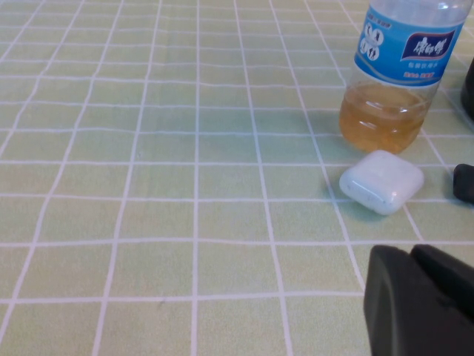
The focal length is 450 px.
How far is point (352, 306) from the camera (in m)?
0.243
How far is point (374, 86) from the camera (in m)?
0.313
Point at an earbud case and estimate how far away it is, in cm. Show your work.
Position in the image: (381, 182)
Edge pixels: (354, 165), (410, 197)
Apparent span = √((410 - 354)² + (197 - 165)²) = 64 px
True span ≈ 4.1 cm
Distance from the camera = focal length · true span / apparent span = 450 · 4.1 / 64 = 28.8 cm
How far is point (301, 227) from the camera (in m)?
0.285
